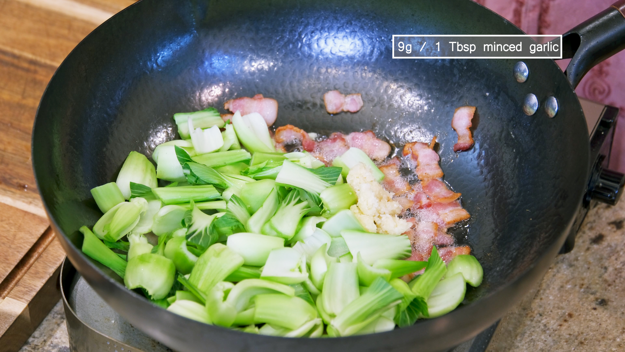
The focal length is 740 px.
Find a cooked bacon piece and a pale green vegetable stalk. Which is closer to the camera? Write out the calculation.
Cooked bacon piece: pixel (254, 107), depth ≈ 53.8 cm
Pale green vegetable stalk: pixel (377, 245), depth ≈ 41.6 cm
Compare the depths: 41.6 < 53.8
Closer to the camera: pale green vegetable stalk
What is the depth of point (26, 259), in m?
0.473
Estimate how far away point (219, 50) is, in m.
0.544
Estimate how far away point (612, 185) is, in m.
0.497
